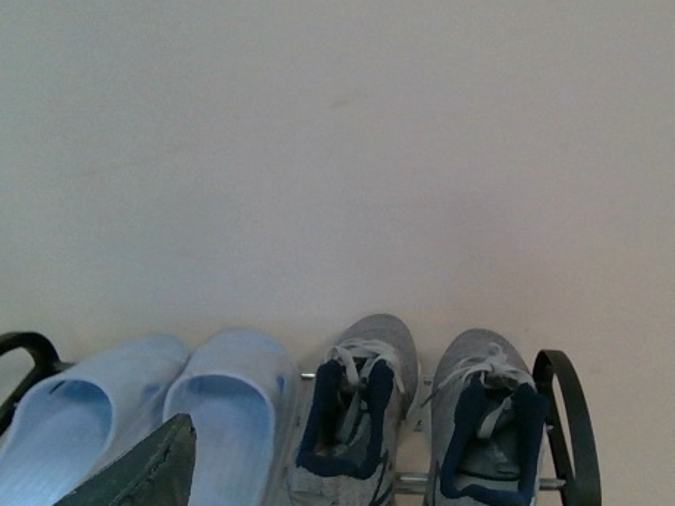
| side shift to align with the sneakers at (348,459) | 0.03 m left. |
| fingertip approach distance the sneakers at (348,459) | 0.18 m. |
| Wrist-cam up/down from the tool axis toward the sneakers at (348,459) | Down. |
